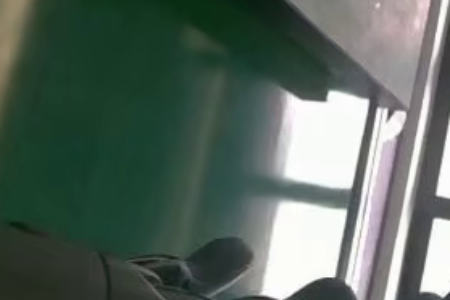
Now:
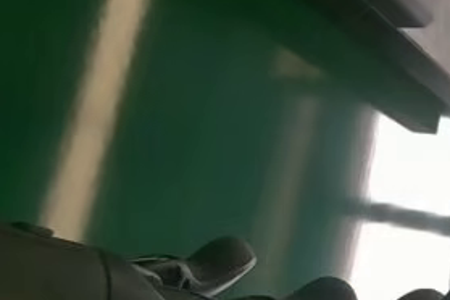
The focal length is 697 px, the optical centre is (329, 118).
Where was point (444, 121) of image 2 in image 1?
[332, 89]
